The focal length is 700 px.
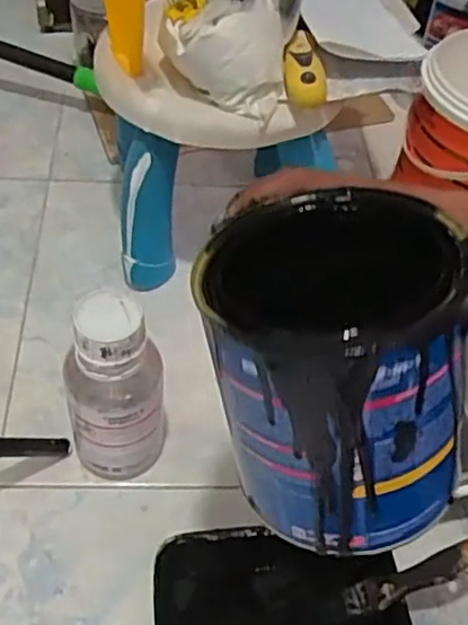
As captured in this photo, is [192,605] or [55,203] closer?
[192,605]

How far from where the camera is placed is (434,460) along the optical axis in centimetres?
28.7

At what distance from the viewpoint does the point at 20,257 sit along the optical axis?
72.4cm

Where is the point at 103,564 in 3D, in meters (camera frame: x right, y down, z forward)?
(-0.101, 0.194, 0.528)

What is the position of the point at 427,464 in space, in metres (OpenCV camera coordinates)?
(0.079, 0.062, 0.286)

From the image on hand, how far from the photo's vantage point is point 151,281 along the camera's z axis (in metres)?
0.709

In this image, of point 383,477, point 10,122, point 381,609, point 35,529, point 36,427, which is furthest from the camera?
point 10,122

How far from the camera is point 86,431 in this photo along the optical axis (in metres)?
0.521

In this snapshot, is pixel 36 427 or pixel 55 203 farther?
pixel 55 203

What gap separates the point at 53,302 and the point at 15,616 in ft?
1.007

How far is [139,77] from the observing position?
599 millimetres

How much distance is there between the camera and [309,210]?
1.035 feet

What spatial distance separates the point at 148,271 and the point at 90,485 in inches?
8.93

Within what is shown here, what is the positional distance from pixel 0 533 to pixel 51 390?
13.5 cm

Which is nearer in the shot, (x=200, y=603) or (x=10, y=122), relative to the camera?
(x=200, y=603)

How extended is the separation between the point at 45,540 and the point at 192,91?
1.242ft

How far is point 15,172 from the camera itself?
82.3cm

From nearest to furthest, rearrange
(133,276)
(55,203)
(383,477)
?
(383,477) < (133,276) < (55,203)

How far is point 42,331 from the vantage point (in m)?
0.670

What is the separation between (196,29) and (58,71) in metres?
0.389

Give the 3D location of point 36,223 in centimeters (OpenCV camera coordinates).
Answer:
(-21.5, -9.6, 75.3)

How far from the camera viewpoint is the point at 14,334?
0.662m

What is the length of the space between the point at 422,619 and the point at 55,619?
0.273m
